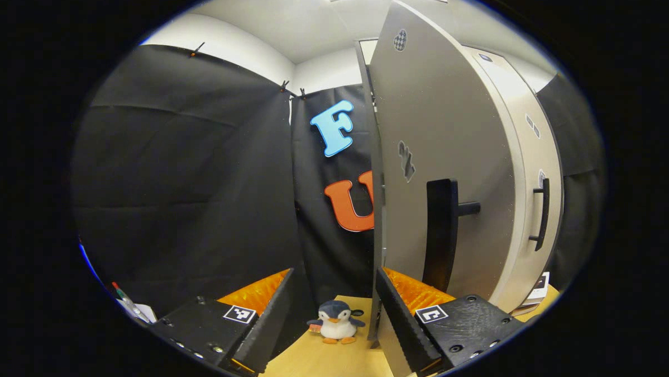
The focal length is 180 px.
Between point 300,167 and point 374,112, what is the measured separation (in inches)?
28.29

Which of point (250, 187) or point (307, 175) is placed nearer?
point (250, 187)

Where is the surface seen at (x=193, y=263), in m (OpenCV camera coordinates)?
(-0.514, 0.303, 0.441)

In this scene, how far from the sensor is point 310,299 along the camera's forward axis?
3.055ft

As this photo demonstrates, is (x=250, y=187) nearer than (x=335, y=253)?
Yes

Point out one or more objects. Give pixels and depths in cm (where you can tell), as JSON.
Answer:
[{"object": "marker pen", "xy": [127, 301]}, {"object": "toy penguin", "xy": [336, 322], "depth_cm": 41.2}]

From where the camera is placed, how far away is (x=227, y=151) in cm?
62.4

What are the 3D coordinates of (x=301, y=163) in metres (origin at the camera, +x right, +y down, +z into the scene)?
(-0.184, -0.158, 0.981)

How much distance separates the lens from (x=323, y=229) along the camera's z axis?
0.97 m

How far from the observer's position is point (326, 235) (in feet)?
3.16

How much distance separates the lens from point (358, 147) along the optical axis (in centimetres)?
89.5

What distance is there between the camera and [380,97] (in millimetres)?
295

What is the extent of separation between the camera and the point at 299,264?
94.9 centimetres

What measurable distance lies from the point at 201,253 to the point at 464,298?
0.73m

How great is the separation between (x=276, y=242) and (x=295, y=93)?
1.05m

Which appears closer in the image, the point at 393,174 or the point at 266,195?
the point at 393,174

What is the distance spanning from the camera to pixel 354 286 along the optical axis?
3.023 feet

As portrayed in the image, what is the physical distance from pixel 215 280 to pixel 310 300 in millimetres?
671
